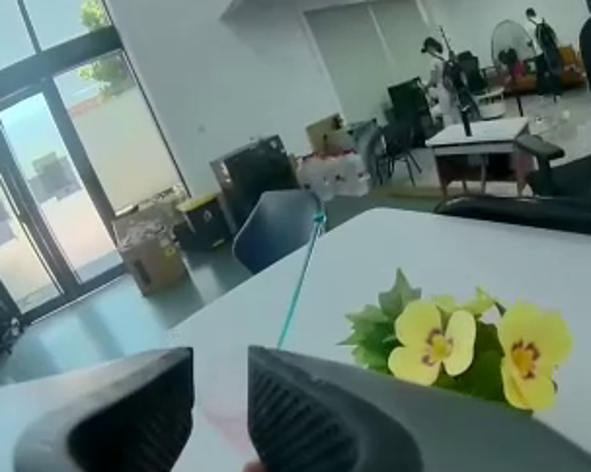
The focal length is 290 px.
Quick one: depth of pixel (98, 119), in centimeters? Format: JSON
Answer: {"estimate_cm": 250.3}
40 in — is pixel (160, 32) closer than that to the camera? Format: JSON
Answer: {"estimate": false}
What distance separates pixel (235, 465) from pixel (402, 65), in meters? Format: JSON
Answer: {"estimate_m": 5.278}
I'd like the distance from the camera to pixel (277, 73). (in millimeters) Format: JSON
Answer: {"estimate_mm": 3247}
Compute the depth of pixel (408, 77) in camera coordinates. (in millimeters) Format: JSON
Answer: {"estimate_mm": 4380}
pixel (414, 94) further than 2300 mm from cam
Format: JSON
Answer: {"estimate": true}
